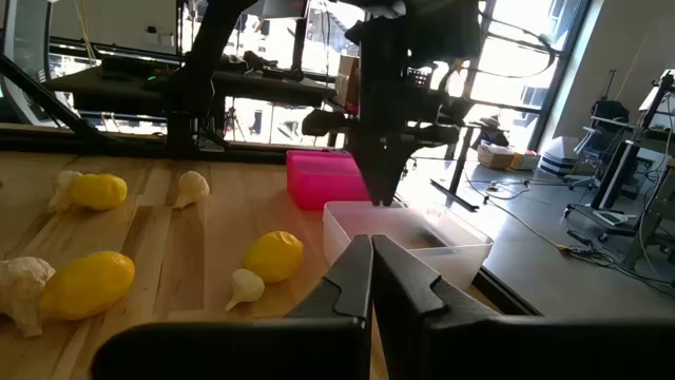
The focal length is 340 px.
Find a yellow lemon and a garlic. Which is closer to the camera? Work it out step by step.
Yellow lemon: at (99, 189), depth ≈ 43.9 cm
Garlic: at (247, 283), depth ≈ 33.0 cm
Comparison: 33.0 < 43.9
Answer: garlic
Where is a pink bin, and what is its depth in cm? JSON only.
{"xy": [324, 179], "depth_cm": 54.9}
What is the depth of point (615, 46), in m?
4.436
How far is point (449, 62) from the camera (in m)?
0.354
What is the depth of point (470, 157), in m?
4.848
